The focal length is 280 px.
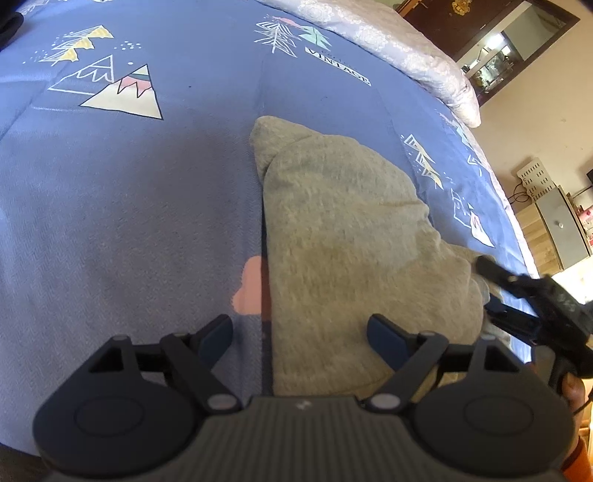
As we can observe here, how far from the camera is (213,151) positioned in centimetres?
20.2

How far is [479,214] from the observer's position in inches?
18.31

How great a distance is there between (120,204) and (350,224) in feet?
0.480

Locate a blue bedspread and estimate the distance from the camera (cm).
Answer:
(130, 223), 14.4 cm

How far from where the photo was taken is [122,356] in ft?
0.242

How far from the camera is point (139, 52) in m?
0.213

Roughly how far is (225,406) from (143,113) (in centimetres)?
23.4

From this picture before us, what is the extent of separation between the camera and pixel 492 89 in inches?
57.96

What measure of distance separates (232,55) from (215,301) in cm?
32.9

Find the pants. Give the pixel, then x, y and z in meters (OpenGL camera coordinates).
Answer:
[345, 241], at (0.024, 0.008, -0.160)

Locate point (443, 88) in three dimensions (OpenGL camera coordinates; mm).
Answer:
(480, 574, -732)

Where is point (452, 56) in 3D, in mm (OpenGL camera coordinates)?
(1382, 1847, -1787)

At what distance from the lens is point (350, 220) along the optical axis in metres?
0.168

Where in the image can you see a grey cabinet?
(560, 226)

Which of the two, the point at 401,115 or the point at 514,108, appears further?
the point at 514,108

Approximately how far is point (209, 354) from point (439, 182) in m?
0.438

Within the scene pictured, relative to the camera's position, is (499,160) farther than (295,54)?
Yes

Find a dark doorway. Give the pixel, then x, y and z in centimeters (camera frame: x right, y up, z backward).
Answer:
(493, 56), at (210.8, 221.5, -190.0)

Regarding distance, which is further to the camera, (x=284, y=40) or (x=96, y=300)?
(x=284, y=40)

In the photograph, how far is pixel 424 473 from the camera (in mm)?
36

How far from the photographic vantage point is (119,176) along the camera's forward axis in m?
0.152
